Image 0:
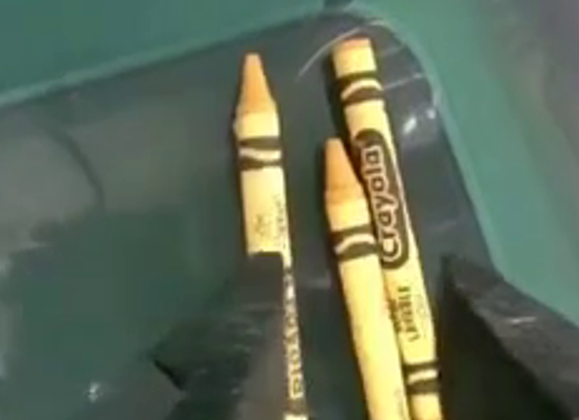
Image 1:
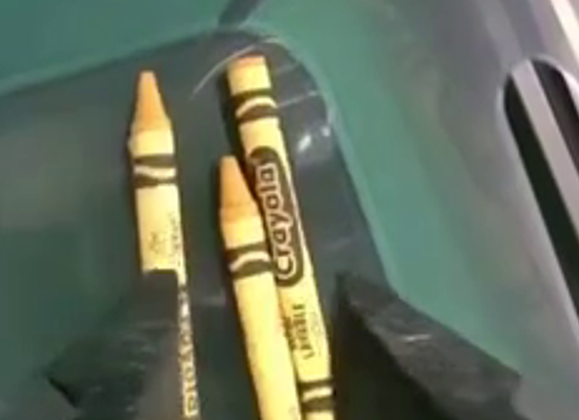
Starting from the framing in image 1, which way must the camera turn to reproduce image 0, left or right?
Left.

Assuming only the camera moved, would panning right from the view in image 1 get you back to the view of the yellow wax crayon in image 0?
No.

